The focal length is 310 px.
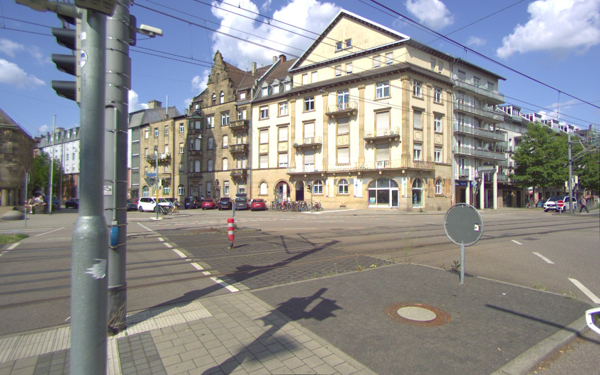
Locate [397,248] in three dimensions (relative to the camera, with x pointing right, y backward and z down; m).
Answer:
(2.62, -8.49, 1.56)

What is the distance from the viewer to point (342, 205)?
3854 cm

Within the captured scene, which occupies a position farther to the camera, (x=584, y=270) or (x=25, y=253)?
(x=25, y=253)

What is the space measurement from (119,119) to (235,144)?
44933 millimetres

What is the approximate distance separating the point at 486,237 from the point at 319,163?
30.1 m

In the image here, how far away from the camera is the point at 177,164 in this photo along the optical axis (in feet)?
184

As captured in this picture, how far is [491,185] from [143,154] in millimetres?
62476

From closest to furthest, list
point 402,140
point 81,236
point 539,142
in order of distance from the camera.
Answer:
point 81,236 < point 402,140 < point 539,142

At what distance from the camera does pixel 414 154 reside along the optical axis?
3587 cm

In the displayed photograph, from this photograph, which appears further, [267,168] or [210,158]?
[210,158]

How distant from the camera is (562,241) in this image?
9908 mm

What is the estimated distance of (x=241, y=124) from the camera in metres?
46.4

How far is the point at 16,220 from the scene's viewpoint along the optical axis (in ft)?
62.9

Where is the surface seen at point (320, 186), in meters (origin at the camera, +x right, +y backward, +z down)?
(2.64, -45.44, -0.54)

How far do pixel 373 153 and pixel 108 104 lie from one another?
115ft

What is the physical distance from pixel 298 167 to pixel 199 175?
66.3ft

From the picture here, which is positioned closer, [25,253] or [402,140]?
[25,253]

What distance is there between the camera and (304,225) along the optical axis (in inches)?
588

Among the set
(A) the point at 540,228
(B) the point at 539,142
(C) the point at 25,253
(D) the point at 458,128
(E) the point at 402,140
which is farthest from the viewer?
(B) the point at 539,142

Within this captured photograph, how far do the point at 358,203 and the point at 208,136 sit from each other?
1139 inches

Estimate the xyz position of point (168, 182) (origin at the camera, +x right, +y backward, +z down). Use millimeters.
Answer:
(-24689, -56870, -1197)

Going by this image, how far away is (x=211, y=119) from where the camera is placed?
51.6m

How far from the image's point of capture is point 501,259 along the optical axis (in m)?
7.19
